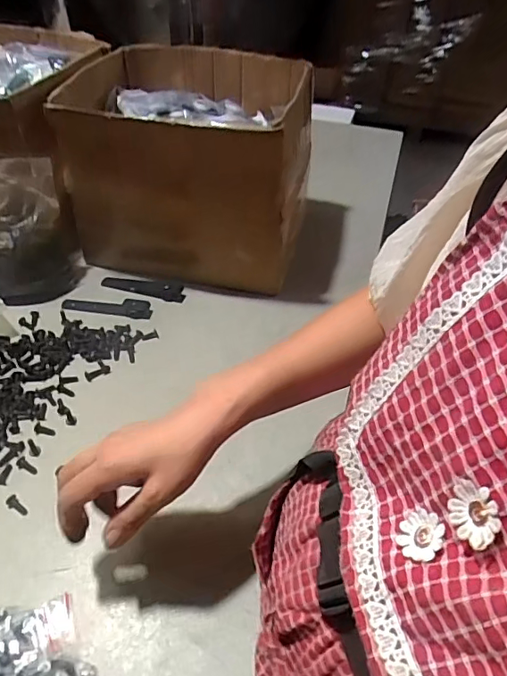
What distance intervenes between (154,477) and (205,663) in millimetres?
170

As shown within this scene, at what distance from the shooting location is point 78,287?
2.494ft

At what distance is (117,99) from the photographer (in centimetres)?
75.6

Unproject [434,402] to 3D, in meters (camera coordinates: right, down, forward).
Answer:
(0.090, 0.032, 0.257)

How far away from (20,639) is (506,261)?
1.498 ft

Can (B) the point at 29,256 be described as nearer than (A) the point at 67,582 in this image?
No

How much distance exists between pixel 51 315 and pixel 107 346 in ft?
0.334

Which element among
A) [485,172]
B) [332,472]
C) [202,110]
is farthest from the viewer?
[202,110]

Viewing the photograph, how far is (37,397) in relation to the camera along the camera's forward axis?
0.612m

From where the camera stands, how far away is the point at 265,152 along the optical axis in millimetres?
617

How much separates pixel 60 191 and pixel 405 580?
0.694 meters

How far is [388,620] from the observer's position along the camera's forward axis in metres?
0.245

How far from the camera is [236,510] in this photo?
0.524 metres

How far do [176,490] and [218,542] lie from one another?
13.8cm

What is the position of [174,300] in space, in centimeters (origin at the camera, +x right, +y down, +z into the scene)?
(-11.6, -5.6, 75.6)

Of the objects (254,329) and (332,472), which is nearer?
(332,472)

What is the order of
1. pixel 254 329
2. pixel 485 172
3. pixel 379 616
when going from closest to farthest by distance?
pixel 379 616 < pixel 485 172 < pixel 254 329

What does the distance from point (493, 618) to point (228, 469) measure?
14.47 inches

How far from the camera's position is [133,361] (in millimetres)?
668

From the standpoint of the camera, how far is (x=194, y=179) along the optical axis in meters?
0.660

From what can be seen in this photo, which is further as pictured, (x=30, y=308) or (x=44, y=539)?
(x=30, y=308)

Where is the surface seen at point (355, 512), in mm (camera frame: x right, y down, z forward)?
(58, 99, 292)

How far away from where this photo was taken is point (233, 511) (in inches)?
20.61
